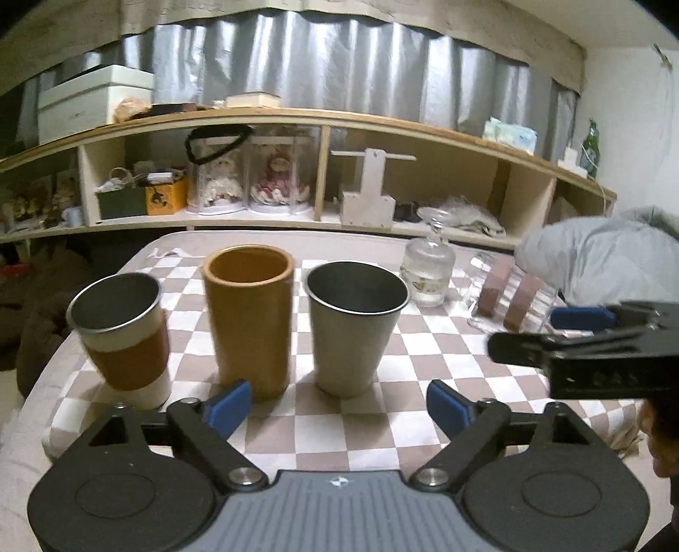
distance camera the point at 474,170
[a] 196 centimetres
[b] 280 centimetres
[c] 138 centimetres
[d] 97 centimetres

d

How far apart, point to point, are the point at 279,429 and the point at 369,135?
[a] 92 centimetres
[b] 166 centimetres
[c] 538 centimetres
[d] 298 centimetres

a

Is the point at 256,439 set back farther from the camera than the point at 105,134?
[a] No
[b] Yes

a

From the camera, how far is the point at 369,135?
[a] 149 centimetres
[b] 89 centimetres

b

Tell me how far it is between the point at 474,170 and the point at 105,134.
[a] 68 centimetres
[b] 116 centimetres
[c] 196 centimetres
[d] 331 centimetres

b

